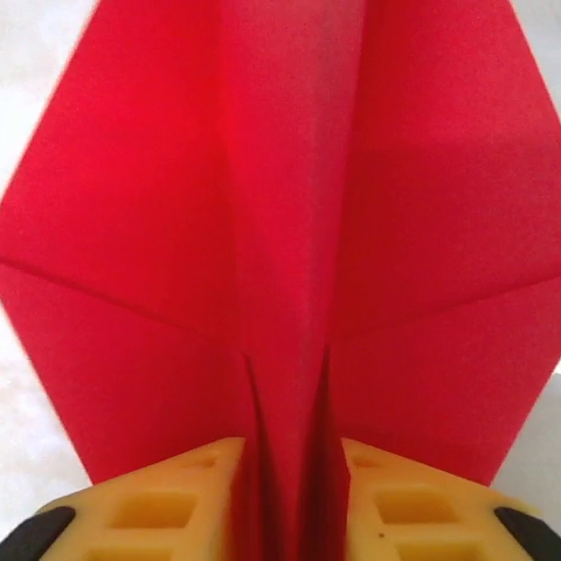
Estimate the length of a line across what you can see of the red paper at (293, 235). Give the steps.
Real size ~ 12.0 cm
Edge pixels: (46, 112), (552, 365)
Size in pixels = sqrt((552 - 46)**2 + (365 - 112)**2) = 566 px
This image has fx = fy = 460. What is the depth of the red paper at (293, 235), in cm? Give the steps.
Depth = focal length * real size / size in pixels = 460 * 12.0 / 566 = 9.8 cm
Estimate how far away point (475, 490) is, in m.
0.068
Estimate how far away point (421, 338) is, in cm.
9.4
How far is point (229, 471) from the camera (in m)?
0.074
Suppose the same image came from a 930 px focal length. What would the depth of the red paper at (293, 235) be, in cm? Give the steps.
Depth = focal length * real size / size in pixels = 930 * 12.0 / 566 = 19.7 cm
